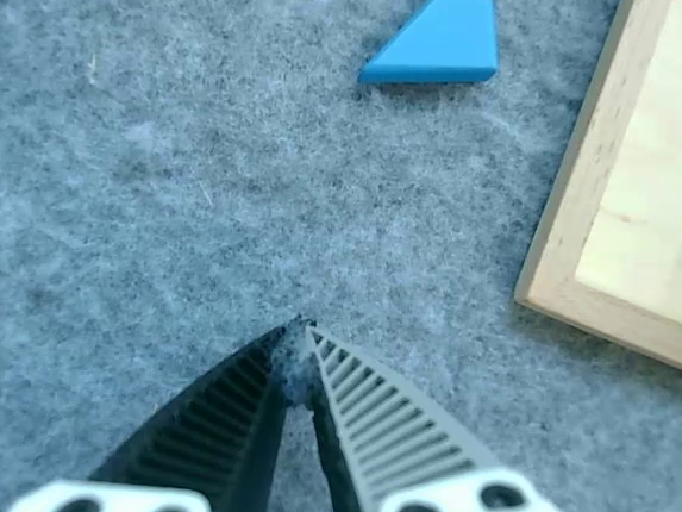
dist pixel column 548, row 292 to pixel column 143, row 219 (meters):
0.10
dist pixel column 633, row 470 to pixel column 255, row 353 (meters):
0.10
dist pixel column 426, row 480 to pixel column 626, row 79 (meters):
0.11
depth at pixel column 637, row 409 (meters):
0.14
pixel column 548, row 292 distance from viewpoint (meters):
0.13
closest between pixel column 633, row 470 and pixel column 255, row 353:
pixel column 255, row 353
